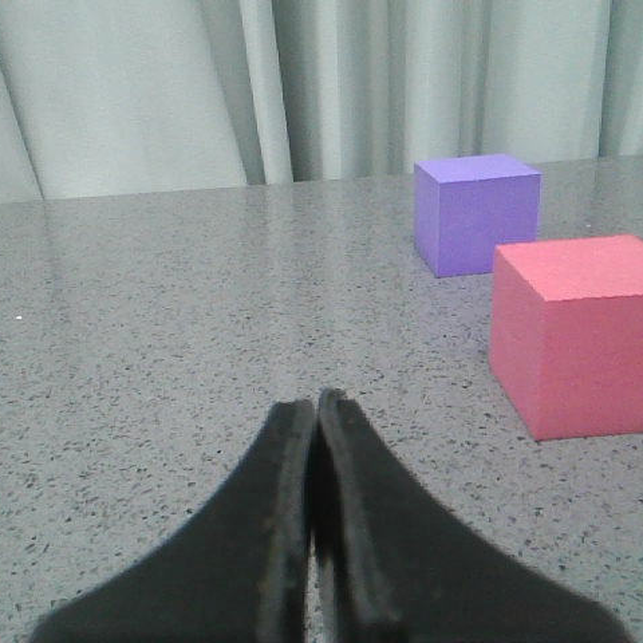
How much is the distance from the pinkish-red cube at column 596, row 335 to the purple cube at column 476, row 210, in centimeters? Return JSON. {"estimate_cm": 16.6}
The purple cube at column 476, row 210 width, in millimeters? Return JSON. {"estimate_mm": 79}
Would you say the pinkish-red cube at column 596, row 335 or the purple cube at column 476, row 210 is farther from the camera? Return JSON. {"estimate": "purple cube"}
